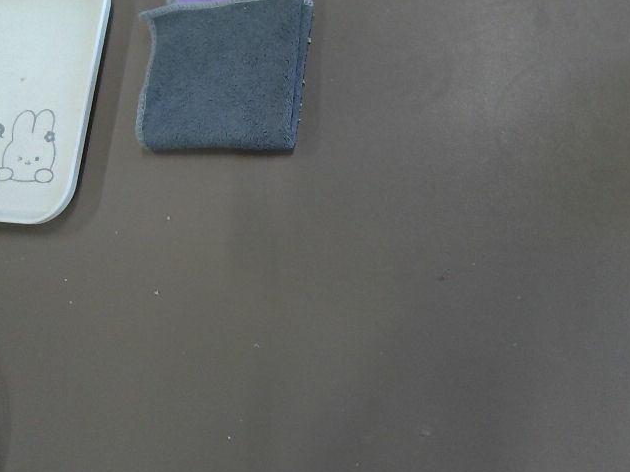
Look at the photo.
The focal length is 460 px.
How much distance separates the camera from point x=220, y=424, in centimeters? roughly 30.8 cm
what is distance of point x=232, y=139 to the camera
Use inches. roughly 13.0 in
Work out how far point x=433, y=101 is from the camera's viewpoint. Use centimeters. roughly 31.2 cm
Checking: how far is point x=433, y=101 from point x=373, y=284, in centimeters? roughly 13.0 cm
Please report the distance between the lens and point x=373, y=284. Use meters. roughly 0.300 m
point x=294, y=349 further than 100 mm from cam yes
